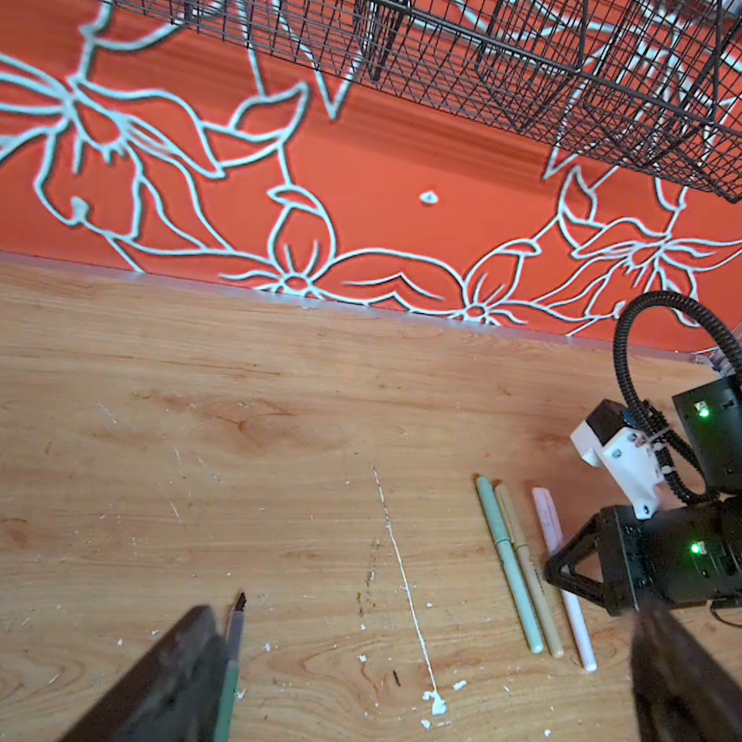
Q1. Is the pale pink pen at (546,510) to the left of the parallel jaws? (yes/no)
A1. No.

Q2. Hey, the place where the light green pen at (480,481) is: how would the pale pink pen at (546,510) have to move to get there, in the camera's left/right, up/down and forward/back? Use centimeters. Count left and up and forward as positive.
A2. 6.3, 2.8, -0.9

